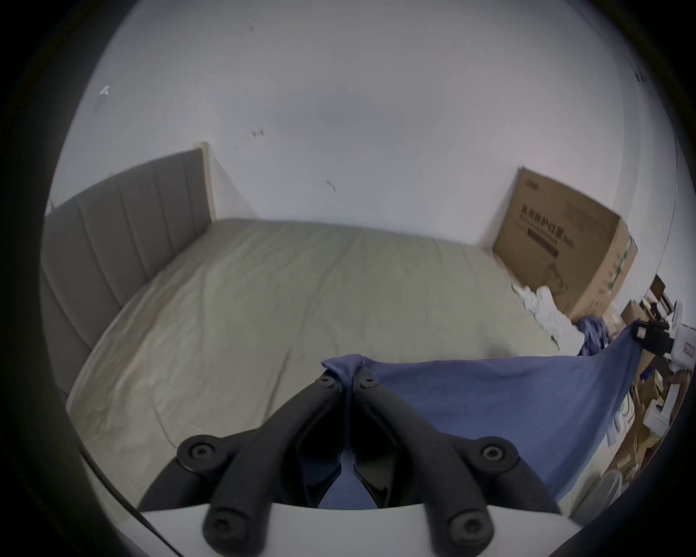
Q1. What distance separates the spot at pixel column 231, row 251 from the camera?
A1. 629 mm

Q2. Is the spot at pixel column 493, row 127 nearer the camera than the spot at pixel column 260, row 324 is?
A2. no

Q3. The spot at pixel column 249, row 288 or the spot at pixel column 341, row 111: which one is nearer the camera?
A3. the spot at pixel column 249, row 288

